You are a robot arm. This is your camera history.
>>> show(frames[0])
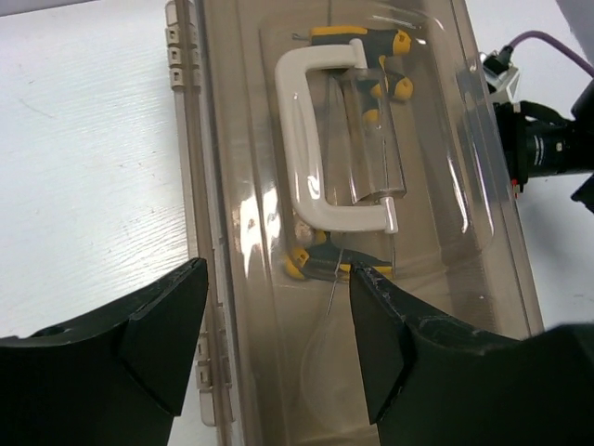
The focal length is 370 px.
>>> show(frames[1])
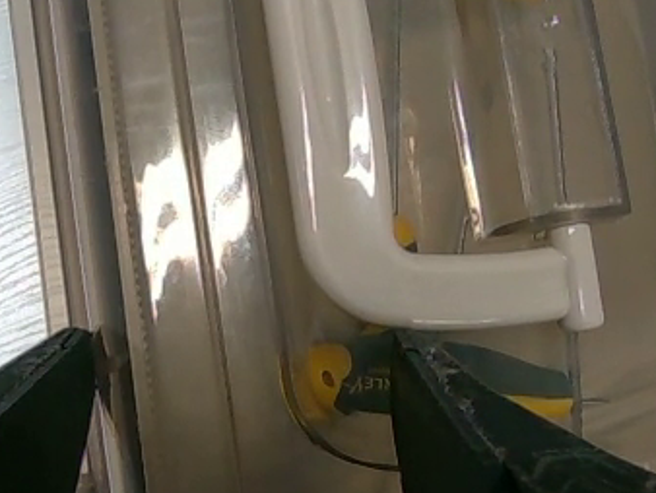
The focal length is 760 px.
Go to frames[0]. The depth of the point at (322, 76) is 0.233 m.
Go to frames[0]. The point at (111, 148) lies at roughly 0.389 m from the camera.
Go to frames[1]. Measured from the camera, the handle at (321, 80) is 0.147 m away.
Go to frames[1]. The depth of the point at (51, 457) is 0.117 m.
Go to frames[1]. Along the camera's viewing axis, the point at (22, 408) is 0.103 m out.
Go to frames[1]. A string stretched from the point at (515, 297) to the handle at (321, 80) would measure 0.057 m.
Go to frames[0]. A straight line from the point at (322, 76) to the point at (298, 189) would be 0.085 m long.
